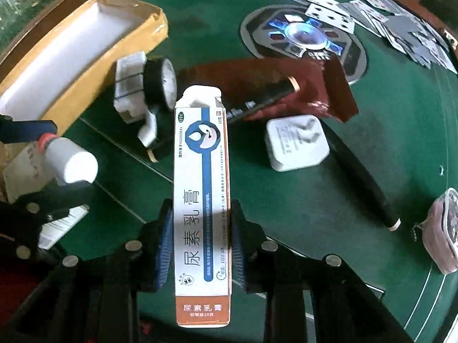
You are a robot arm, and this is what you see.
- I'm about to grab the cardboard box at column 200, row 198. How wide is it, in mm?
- 30 mm
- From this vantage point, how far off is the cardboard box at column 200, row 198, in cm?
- 11.2 cm
